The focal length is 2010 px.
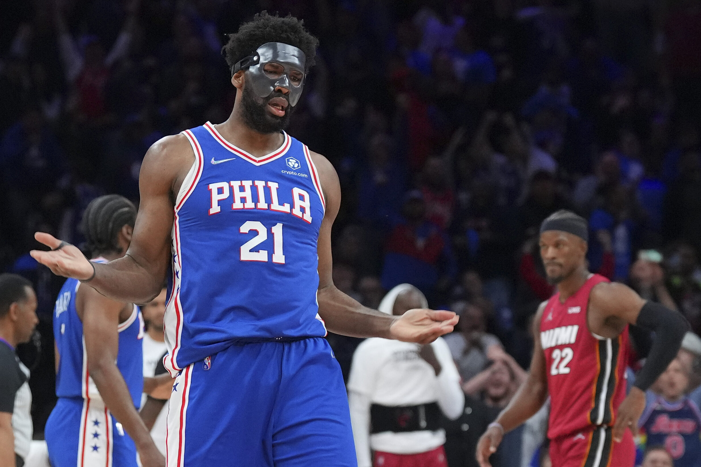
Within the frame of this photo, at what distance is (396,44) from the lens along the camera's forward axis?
80.9ft

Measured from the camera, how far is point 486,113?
75.7 feet

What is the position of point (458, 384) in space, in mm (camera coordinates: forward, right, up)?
(16063, 862, -1206)

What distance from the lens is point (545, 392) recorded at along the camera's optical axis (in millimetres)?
11969

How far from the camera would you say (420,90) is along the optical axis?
23.2 m

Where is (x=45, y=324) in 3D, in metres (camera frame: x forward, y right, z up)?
(16.95, -2.57, -0.77)

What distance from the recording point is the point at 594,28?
2614cm

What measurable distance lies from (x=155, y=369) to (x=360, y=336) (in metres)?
6.57

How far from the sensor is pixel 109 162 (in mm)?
21344

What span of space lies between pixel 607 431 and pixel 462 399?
5264mm

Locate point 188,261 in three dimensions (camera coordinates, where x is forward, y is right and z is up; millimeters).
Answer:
(7121, -574, -97)

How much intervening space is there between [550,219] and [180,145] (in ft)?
16.2

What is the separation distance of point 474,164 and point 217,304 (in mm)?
15405

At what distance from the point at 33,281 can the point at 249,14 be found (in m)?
7.20

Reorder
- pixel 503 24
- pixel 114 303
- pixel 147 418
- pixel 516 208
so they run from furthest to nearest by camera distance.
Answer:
pixel 503 24
pixel 516 208
pixel 147 418
pixel 114 303

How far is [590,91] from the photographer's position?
2444cm

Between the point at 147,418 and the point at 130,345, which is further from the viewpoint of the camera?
the point at 147,418

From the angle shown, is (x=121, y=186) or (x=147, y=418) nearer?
(x=147, y=418)

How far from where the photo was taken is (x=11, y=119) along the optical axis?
22.7m

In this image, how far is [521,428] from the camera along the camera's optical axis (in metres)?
17.2

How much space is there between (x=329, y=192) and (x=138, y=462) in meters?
5.61

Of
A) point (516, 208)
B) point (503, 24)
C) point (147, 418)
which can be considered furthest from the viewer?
point (503, 24)

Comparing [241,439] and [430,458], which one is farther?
[430,458]
